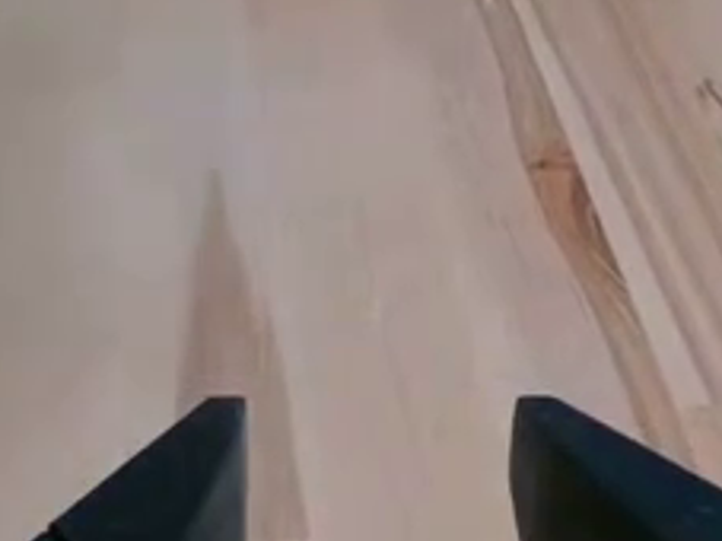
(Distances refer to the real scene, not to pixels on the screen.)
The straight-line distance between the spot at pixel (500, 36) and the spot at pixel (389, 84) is 1.7 in.
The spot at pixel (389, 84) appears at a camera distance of 12.5 in.
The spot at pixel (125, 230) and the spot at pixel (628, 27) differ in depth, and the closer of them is the spot at pixel (125, 230).
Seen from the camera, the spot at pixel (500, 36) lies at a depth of 13.1 in.
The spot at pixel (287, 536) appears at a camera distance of 9.2 in.
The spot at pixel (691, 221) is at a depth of 11.5 in.
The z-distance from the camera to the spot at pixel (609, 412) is 10.1 in.
